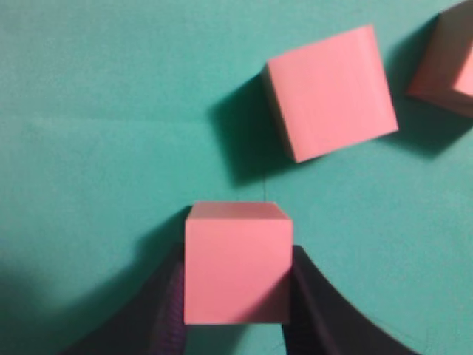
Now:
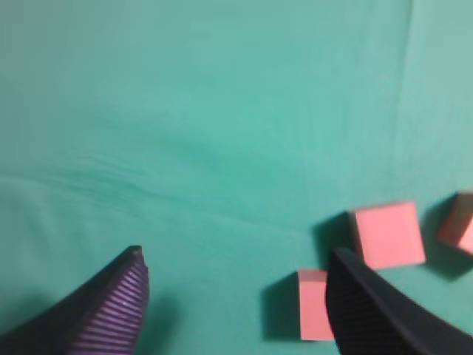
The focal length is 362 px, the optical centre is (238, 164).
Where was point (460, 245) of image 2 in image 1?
[456, 87]
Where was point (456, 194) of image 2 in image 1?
[437, 15]
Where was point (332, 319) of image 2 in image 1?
on the gripper
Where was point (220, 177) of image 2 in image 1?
[33, 45]
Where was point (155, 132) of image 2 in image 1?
out of view
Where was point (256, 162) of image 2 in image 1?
[92, 6]
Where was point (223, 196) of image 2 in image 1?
[47, 80]
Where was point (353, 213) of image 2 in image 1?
[266, 65]
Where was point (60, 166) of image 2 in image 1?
out of view
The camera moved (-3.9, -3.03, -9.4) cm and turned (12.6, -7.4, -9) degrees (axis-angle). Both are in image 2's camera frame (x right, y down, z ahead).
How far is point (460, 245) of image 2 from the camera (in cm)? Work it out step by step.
Same point in image 1: (456, 87)
Lens distortion: small
Without the rotation = (456, 87) rotated by (-12.6, 7.4, 9) degrees = (526, 206)
Parallax in x = 526 − 460 = 66 px
Pixels from centre = 526 − 238 = 288 px
Depth = (focal length × move right − pixels from centre × move ahead) ÷ parallax = (362 × (-3.9) − 288 × (-9.4)) ÷ 66 = (-1411.8 − (-2707.2)) ÷ 66 = 1295.4 ÷ 66 = 19.6 cm
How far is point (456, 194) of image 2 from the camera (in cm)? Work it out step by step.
Same point in image 1: (437, 15)
Lens distortion: small
Without the rotation = (437, 15) rotated by (-12.6, 7.4, 9) degrees = (505, 130)
Parallax in y = 130 − 194 = -64 px
Pixels from centre = 130 − 164 = -34 px
Depth = (focal length × move down − pixels from centre × move ahead) ÷ parallax = (362 × (-3.03) − (-34) × (-9.4)) ÷ (-64) = (-1096.86 − 319.6) ÷ (-64) = -1416.46 ÷ (-64) = 22.1 cm
